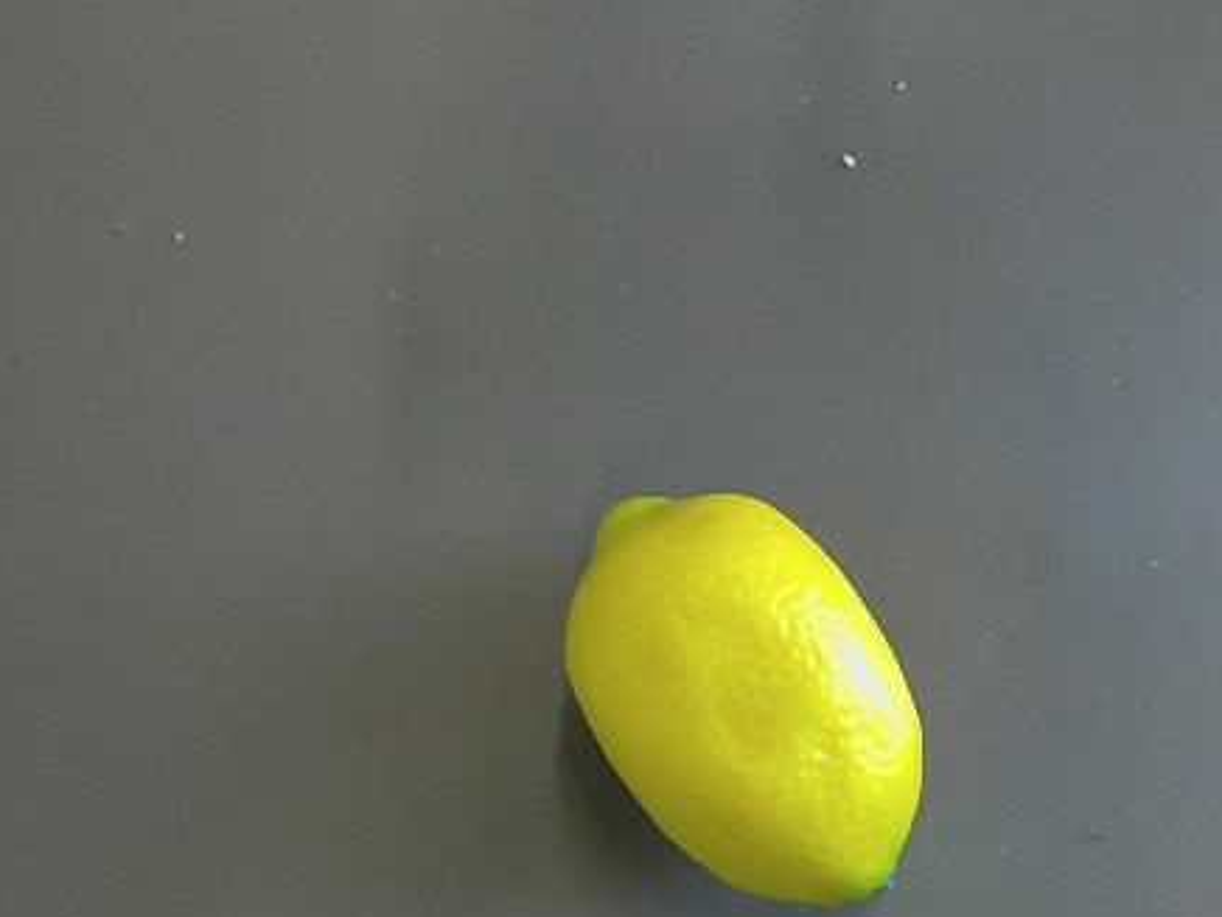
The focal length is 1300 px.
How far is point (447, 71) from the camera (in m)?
0.328
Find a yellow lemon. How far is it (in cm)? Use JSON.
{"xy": [735, 671], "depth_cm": 24.5}
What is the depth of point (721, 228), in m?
0.321
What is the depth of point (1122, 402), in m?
0.314
